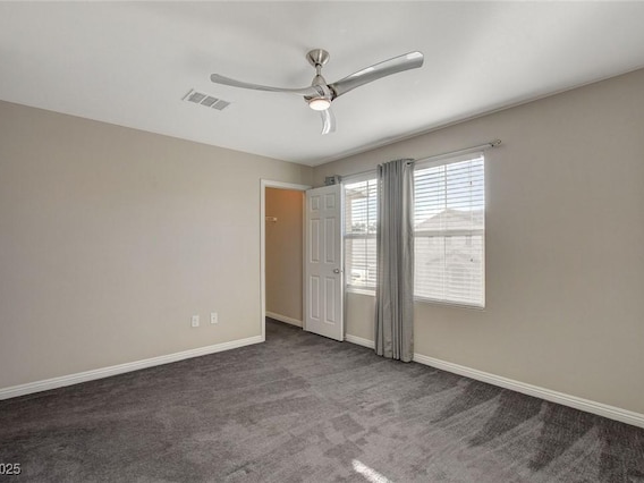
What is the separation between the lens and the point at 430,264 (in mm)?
3514

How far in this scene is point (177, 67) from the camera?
2.26m

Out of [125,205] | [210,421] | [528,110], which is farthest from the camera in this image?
[125,205]

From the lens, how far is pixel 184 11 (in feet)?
5.69

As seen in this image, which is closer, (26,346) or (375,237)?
(26,346)

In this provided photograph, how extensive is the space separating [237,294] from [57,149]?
7.76 feet

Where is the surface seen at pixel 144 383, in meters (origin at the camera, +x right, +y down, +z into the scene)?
(-1.65, 1.32, 3.02)

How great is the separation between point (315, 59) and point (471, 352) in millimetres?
2904

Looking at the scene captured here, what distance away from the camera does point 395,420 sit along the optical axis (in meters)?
2.39

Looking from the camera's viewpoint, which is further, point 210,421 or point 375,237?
point 375,237

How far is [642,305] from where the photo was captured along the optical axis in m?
2.29

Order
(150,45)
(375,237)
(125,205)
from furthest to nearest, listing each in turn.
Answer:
1. (375,237)
2. (125,205)
3. (150,45)

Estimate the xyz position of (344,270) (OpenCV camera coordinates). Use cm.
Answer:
(30, 39, 441)

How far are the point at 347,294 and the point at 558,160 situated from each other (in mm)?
2718

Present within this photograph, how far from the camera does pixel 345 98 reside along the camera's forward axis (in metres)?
2.75

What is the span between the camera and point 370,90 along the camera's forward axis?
2610 mm

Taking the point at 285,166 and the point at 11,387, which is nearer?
the point at 11,387

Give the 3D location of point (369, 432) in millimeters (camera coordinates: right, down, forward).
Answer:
(321, 1306, 2233)

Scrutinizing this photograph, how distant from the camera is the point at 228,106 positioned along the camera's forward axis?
9.48ft

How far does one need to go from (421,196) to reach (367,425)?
2337 millimetres

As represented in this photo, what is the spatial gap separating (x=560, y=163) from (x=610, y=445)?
2008 millimetres

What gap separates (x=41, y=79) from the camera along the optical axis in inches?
94.9

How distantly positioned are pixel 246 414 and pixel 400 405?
1213mm
